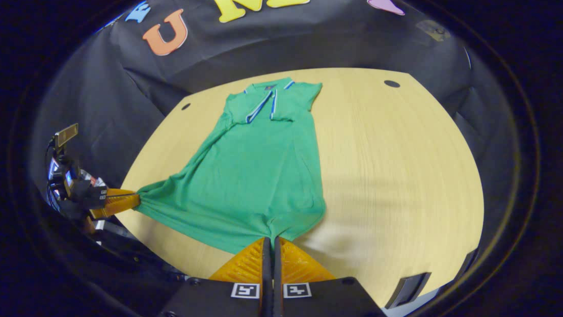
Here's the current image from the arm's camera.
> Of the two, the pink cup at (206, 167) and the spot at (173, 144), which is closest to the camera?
Not visible
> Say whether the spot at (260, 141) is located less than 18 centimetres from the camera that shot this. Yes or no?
No
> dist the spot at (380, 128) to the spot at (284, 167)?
Approximately 22.2 centimetres
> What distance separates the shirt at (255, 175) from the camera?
Approximately 29.3 centimetres
